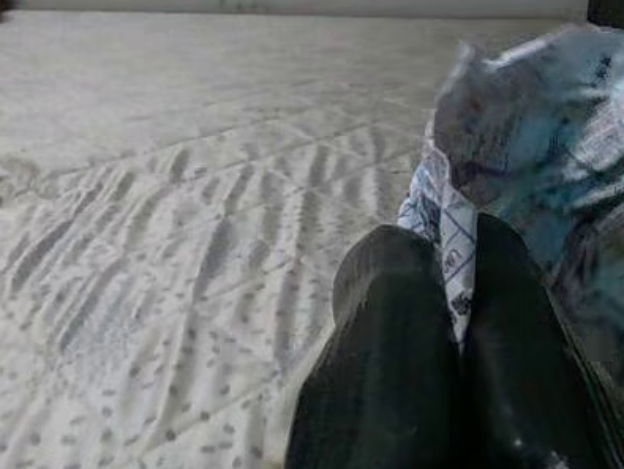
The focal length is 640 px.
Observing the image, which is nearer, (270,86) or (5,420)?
(5,420)

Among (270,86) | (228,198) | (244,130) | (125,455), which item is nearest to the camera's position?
(125,455)

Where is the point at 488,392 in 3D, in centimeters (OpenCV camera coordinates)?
(1.7, 1.5, 6.1)

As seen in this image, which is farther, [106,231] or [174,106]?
[174,106]

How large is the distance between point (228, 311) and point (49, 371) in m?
0.118

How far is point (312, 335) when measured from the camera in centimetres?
44.7

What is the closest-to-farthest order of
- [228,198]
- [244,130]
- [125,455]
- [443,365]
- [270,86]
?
[443,365] < [125,455] < [228,198] < [244,130] < [270,86]

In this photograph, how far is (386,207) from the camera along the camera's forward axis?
2.002 feet

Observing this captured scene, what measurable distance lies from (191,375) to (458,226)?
366 mm

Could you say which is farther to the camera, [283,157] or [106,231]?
[283,157]

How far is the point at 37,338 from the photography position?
0.457 m

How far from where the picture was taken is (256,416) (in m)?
0.385

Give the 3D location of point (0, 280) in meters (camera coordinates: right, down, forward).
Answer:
(-0.236, 0.034, 0.521)

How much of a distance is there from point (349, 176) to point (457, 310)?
60.8 centimetres

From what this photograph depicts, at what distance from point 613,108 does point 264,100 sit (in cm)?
80.0

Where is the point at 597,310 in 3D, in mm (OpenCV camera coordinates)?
(55, 15, 120)

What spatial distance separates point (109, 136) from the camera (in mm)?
775

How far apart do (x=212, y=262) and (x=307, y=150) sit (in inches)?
9.54

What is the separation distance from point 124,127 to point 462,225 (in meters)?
0.773

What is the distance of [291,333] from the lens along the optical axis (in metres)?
0.450

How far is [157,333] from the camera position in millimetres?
455

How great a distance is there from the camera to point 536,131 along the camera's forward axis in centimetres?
10.7

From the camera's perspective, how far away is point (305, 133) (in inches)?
30.55
